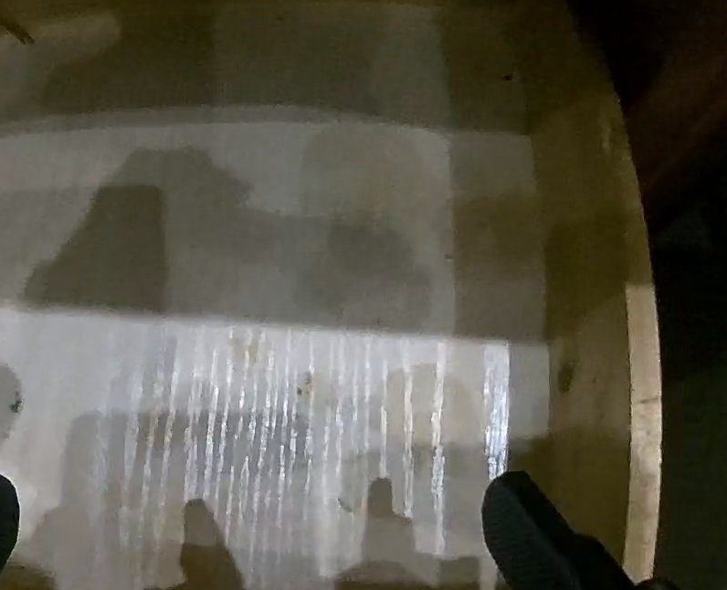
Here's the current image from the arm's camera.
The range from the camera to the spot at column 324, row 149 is 9.2 in.
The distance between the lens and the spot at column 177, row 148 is 9.2 in.
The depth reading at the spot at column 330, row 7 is 10.0 in.
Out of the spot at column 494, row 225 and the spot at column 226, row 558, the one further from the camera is the spot at column 494, row 225.
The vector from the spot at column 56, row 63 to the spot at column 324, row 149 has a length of 6.0 in.
